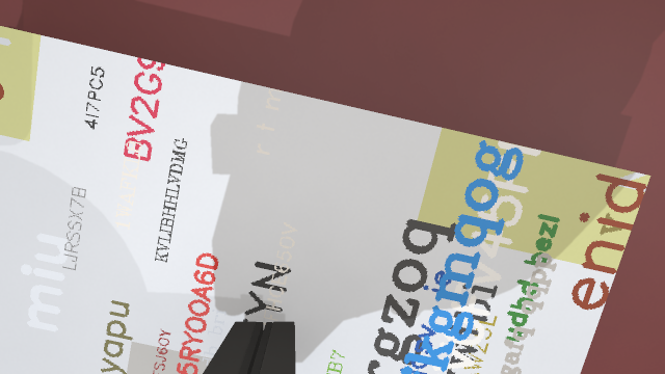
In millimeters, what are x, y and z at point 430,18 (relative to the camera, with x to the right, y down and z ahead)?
(28, -48, 131)

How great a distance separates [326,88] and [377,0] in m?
0.029

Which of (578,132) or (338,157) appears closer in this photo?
(338,157)

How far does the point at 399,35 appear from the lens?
132 mm

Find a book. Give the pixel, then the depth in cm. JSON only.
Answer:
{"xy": [282, 228], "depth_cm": 11.4}

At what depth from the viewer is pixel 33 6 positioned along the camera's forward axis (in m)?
0.131

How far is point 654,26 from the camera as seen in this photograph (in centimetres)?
13.1

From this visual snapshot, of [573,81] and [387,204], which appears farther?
[573,81]

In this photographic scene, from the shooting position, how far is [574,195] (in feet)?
0.367

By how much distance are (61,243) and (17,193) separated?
0.64 inches

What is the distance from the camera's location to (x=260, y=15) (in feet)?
0.430

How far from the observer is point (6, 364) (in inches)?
4.79

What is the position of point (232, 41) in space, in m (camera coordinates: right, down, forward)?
(-0.029, -0.042, 0.132)

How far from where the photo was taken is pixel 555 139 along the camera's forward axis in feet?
0.448

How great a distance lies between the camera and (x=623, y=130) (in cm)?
13.6

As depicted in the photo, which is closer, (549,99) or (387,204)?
(387,204)

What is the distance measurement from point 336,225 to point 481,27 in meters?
0.072

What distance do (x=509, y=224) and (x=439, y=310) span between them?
0.092ft
